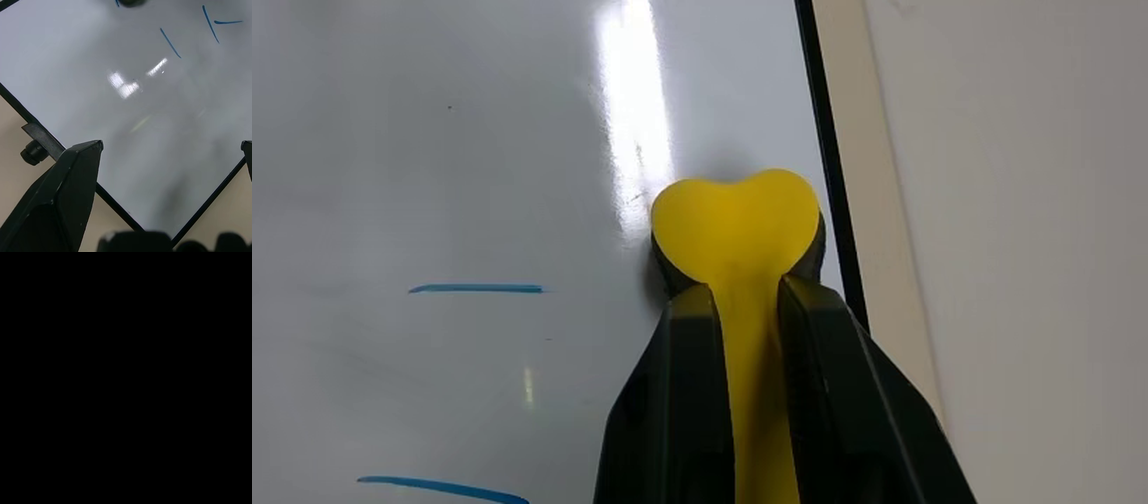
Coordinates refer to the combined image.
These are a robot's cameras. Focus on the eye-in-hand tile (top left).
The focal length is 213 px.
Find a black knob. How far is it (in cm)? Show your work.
Location: (31, 152)
Edge pixels: (26, 146), (41, 161)
Size in the image = sqrt((41 - 26)^2 + (161 - 146)^2) = 21 px
Real size: about 1.2 cm
Distance = focal length * real size / size in the image = 213 * 1.2 / 21 = 12.2 cm
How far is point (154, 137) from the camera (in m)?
0.156
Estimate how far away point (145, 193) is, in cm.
14.9
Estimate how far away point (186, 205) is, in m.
0.156
